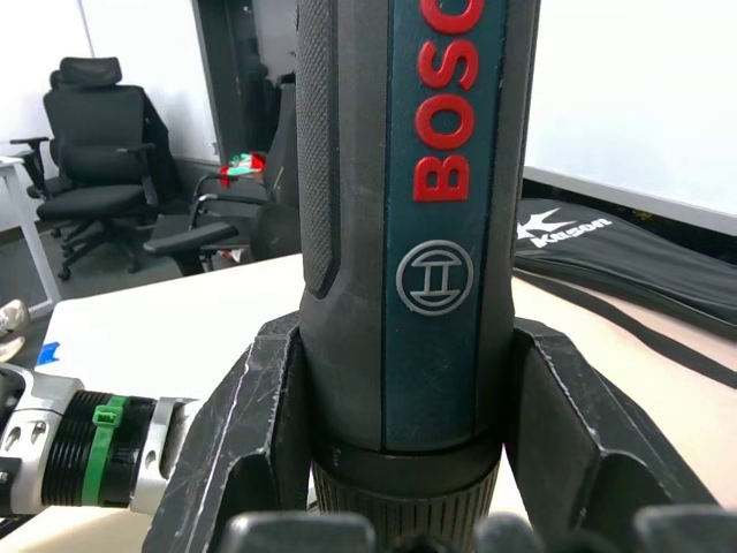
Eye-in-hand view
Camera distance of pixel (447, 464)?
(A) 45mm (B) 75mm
(B) 75mm

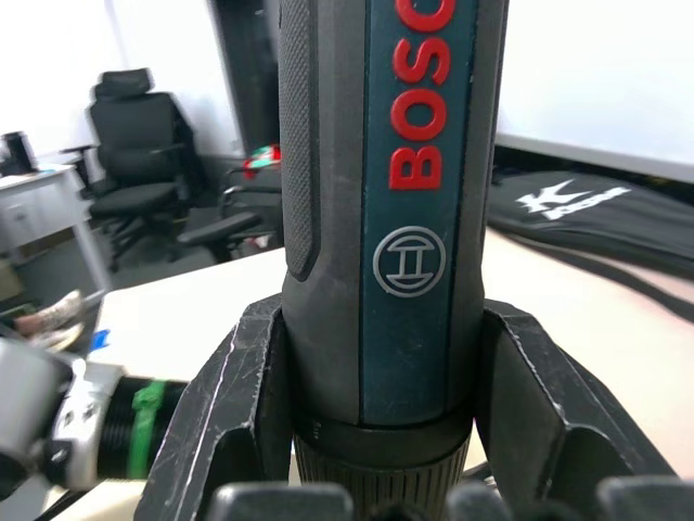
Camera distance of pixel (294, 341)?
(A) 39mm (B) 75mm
(B) 75mm

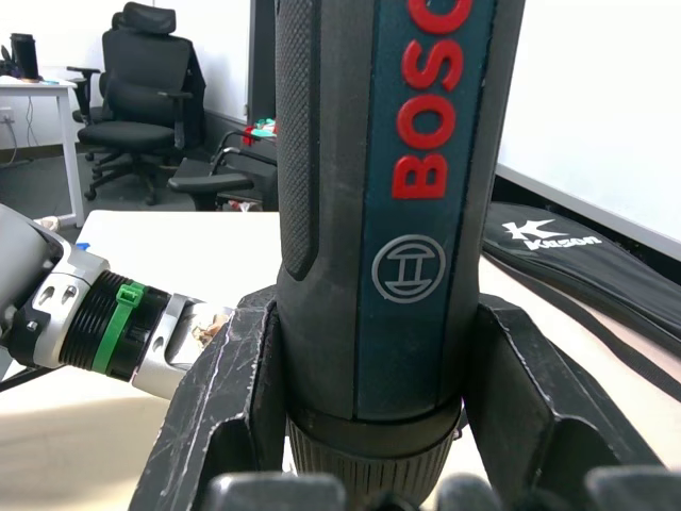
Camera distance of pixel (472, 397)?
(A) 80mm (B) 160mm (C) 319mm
(A) 80mm

